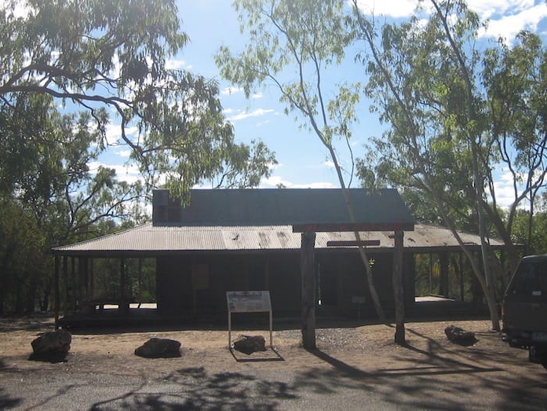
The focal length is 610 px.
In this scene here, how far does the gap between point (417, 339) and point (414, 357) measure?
2.43 m

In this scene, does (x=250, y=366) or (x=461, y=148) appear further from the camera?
(x=461, y=148)

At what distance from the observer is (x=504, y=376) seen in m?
9.14

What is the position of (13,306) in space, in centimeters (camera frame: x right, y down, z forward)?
(-1360, 526, 3209)

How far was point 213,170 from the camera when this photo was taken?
1448 cm

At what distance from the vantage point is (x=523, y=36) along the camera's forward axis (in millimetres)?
16192

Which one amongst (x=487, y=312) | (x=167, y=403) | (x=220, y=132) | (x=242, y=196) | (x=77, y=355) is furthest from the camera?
(x=242, y=196)

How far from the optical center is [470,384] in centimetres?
866

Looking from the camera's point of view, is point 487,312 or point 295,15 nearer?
point 295,15

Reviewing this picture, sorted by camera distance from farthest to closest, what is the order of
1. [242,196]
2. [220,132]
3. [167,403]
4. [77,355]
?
[242,196], [220,132], [77,355], [167,403]

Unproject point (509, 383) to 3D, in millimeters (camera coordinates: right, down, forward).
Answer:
(3337, 2505, 8658)

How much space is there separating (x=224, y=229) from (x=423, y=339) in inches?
380

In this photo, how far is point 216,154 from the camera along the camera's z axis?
45.7ft

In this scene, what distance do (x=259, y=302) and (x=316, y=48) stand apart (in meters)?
8.61

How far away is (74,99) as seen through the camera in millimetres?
13341

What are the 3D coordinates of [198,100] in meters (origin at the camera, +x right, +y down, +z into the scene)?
(-1.68, -2.34, 13.62)

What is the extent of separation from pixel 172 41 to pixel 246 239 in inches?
316

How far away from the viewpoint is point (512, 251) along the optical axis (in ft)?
56.1

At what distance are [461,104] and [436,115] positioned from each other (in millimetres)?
1841

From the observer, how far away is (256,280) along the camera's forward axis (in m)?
21.7

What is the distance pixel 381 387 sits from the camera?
27.8 ft

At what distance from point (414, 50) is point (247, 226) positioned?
887cm

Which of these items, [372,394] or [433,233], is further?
[433,233]
